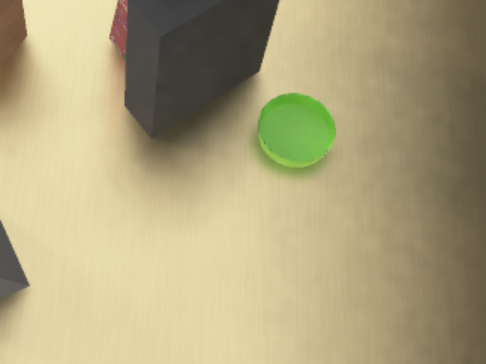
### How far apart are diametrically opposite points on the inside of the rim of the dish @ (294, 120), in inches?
about 2.4 in

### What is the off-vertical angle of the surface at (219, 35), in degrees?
about 0 deg

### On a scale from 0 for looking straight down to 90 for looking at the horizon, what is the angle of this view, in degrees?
about 26 deg

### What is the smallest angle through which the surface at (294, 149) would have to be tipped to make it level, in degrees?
about 0 deg

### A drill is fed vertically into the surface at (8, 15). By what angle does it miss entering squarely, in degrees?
about 90 deg

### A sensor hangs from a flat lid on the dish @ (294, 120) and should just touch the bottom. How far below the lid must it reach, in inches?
about 0.5 in

